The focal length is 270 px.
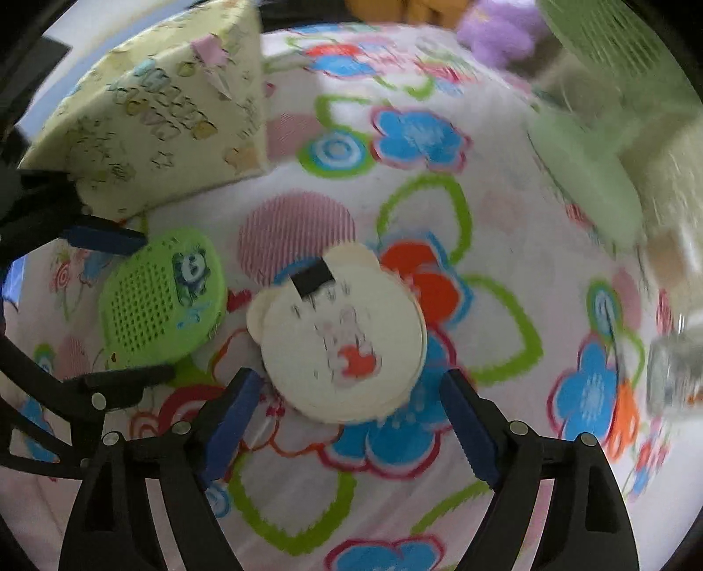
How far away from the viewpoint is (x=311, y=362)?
111 mm

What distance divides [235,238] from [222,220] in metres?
0.016

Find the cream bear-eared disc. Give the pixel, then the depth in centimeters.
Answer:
(338, 343), 11.4 centimeters

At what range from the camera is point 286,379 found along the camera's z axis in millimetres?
109

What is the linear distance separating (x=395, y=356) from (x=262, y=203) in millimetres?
108

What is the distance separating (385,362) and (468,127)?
19.4 cm

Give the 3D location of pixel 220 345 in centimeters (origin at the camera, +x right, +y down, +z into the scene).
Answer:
(-6.2, 2.1, 11.9)

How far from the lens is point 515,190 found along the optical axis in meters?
0.154

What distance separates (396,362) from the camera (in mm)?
112

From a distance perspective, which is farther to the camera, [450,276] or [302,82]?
[302,82]

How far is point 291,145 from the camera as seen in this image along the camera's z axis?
154 millimetres

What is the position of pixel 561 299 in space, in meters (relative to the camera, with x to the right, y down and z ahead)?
(0.135, -0.001, 0.133)

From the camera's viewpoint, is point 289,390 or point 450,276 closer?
point 289,390

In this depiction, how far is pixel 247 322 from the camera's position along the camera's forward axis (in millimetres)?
116

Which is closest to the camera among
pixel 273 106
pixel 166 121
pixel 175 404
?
pixel 166 121

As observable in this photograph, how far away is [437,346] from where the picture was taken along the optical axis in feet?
0.404

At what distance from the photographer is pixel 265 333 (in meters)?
0.114

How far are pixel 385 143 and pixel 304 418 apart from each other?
170mm
